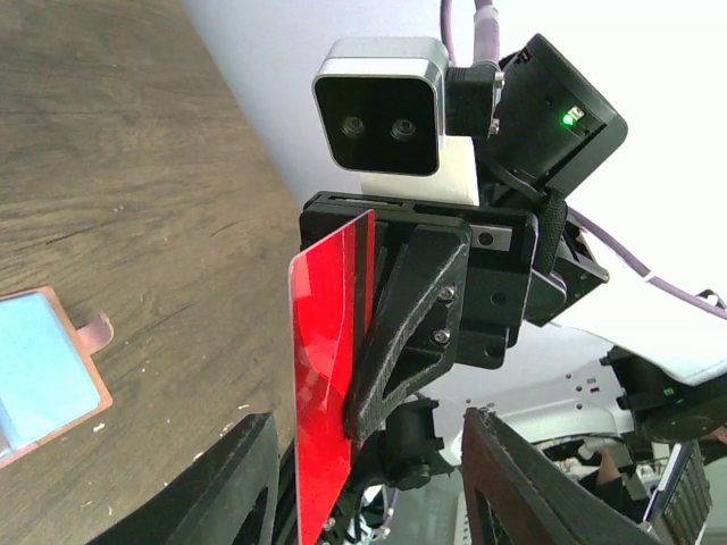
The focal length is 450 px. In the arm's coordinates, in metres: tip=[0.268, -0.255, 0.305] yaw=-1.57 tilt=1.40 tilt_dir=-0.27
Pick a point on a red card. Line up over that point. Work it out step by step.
Red card: pixel (332, 275)
Spot straight below the gripper: (297, 461)
Gap right in the image ≈ -0.020 m (as if seen from straight overhead; perspective puts the point's pixel right of the landing spot)
Gap up in the image ≈ 0.032 m
Image right, in the arm's axes = (cos(yaw), sin(yaw)) = (cos(-1.57), sin(-1.57)) = (0.001, -1.000)
Image up, in the arm's axes = (-sin(yaw), cos(yaw)) = (1.000, 0.001)
Move = gap right × image right + gap up × image up = -0.020 × (0.001, -1.000) + 0.032 × (1.000, 0.001) = (0.032, 0.020) m
New position = tip + move = (0.268, -0.255) + (0.032, 0.020) = (0.300, -0.235) m
Distance to move = √(0.032² + 0.020²) = 0.038 m
Lined up to begin with (within 0.02 m)? 0.038 ≥ 0.02, so no
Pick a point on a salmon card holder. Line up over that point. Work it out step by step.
Salmon card holder: pixel (51, 385)
Spot straight below the gripper: (297, 461)
Gap right in the image ≈ 0.023 m (as if seen from straight overhead; perspective puts the point's pixel left of the landing spot)
Gap up in the image ≈ 0.127 m
Image right, in the arm's axes = (cos(yaw), sin(yaw)) = (cos(-1.57), sin(-1.57)) = (0.001, -1.000)
Image up, in the arm's axes = (-sin(yaw), cos(yaw)) = (1.000, 0.001)
Move = gap right × image right + gap up × image up = 0.023 × (0.001, -1.000) + 0.127 × (1.000, 0.001) = (0.127, -0.023) m
New position = tip + move = (0.268, -0.255) + (0.127, -0.023) = (0.395, -0.278) m
Distance to move = √(0.127² + (-0.023)²) = 0.129 m
Lined up to begin with (within 0.02 m)? 0.129 ≥ 0.02, so no
